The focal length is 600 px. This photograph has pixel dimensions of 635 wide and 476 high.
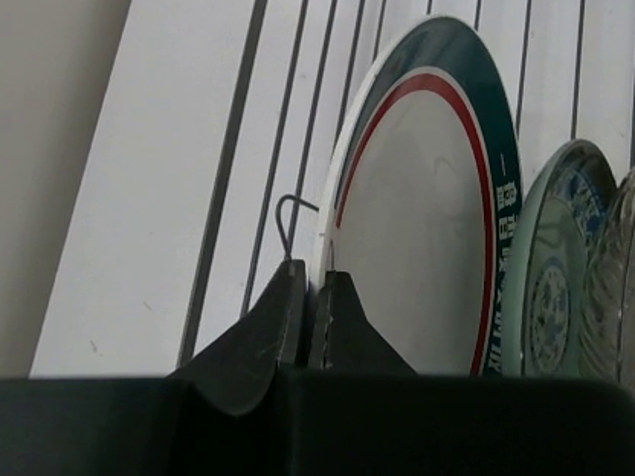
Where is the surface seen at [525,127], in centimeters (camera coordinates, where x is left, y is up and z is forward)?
(-12.4, 6.6, 34.8)

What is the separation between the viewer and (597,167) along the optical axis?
263 millimetres

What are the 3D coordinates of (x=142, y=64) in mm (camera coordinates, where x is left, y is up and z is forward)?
(134, 133, 460)

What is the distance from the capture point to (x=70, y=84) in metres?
0.464

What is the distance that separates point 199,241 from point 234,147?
69mm

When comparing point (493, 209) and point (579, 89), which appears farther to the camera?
point (579, 89)

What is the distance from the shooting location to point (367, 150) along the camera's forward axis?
0.555ft

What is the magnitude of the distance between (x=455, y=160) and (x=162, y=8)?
33.8 cm

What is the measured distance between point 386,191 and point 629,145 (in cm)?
21.6

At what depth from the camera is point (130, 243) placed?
16.78 inches

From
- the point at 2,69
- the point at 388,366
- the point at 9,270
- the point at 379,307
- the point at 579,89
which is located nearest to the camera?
the point at 388,366

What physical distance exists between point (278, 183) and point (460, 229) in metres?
0.191

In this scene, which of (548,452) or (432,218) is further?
(432,218)

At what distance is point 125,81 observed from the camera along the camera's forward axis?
0.461 metres

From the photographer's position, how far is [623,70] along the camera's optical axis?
0.338 m

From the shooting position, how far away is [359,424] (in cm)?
3.4

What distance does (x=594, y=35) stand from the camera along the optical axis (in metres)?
0.348

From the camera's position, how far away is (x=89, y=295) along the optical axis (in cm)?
42.8

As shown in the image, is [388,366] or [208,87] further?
[208,87]

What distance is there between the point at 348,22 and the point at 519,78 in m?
0.124

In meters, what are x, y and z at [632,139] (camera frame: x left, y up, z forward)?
(-0.177, 0.055, 0.326)

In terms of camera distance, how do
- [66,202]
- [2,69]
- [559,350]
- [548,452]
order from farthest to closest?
1. [66,202]
2. [2,69]
3. [559,350]
4. [548,452]

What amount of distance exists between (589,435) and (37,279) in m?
0.472
